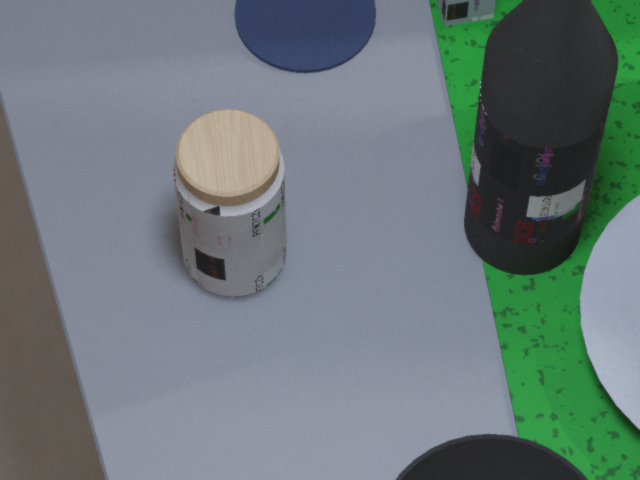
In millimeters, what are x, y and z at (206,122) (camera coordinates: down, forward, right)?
(-70, 1187, -67)

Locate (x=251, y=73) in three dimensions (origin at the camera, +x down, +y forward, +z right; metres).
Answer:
(-0.113, 1.357, -0.047)

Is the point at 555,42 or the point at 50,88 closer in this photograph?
the point at 555,42

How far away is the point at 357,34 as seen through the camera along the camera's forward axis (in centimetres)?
136.8

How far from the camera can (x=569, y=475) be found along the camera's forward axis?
1182mm

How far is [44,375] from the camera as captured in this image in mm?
2087

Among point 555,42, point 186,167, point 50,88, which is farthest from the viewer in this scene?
point 50,88

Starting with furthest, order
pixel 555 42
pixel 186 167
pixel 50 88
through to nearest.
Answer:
pixel 50 88, pixel 186 167, pixel 555 42

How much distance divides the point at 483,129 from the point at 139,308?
0.254 metres

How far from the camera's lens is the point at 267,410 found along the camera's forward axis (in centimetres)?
123.0

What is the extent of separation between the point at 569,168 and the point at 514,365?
0.143 meters

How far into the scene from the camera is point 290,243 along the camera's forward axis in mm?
1290

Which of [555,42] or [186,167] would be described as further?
[186,167]

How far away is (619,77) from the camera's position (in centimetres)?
135.2

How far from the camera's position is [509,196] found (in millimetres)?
1199

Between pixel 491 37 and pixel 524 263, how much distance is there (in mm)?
186

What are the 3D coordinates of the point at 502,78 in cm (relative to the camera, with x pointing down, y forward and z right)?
(-9.0, 111.7, 10.2)

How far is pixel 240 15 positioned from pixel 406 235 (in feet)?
0.674

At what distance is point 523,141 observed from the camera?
1.144 meters

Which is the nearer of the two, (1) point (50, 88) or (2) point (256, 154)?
(2) point (256, 154)

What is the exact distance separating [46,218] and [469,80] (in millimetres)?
299

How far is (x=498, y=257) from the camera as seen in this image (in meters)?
1.264

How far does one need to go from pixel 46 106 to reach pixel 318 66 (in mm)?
185
